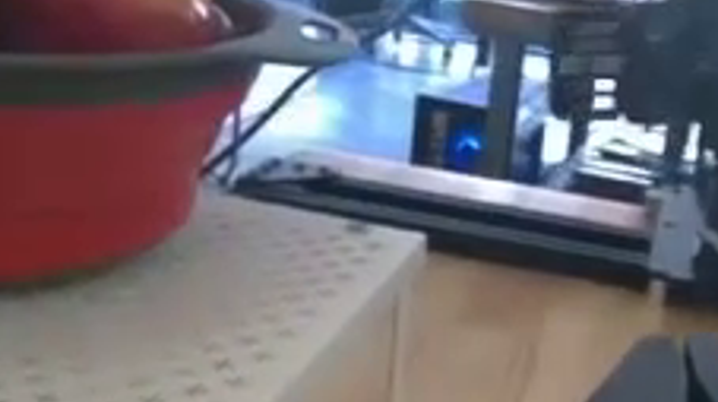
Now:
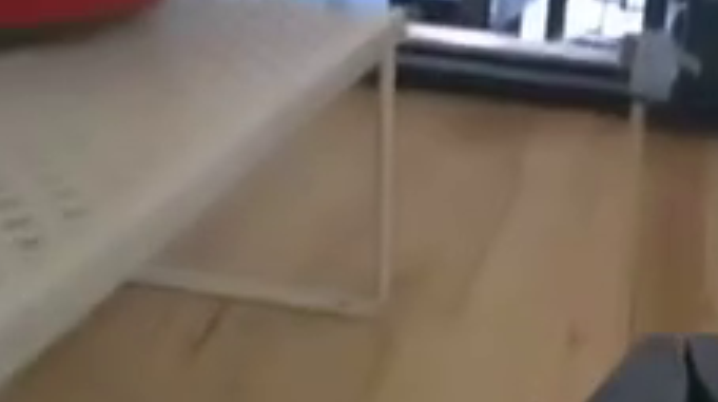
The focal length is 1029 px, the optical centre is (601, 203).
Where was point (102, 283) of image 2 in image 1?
out of view
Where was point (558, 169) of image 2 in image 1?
[572, 353]
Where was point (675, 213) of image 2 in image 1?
out of view
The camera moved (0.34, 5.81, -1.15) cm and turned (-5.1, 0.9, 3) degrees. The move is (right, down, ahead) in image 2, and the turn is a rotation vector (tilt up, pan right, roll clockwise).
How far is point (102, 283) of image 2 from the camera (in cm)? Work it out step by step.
In image 1: out of view, so can't triangulate
Estimated depth ≈ 20.8 cm
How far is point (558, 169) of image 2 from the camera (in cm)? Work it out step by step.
In image 1: (572, 353)
Lens distortion: small
With the camera's turn undone = (572, 353) rotated by (5.1, -0.9, -3) degrees = (562, 262)
Shift in y = 262 - 169 = 93 px
Pixels from centre = 262 - 203 = 59 px
Depth = (focal length * move down - pixels from centre * move ahead) / shift = (1029 * 5.81 - 59 * (-1.15)) / 93 = (5978.49 - (-67.85)) / 93 = 6046.34 / 93 = 65.0 cm
